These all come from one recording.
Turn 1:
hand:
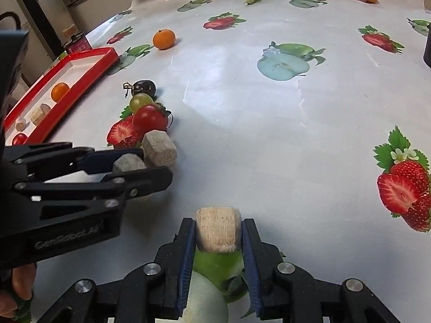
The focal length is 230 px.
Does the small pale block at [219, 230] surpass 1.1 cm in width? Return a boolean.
true
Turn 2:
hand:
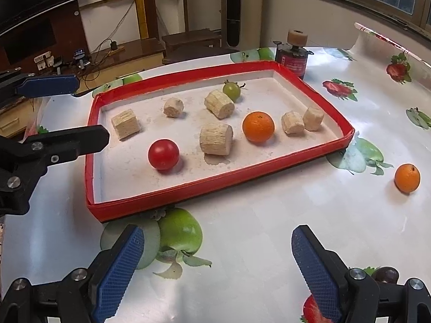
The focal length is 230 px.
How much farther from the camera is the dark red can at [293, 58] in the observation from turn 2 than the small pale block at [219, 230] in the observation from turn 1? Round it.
23 cm
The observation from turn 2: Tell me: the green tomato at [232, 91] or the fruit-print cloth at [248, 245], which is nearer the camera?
the fruit-print cloth
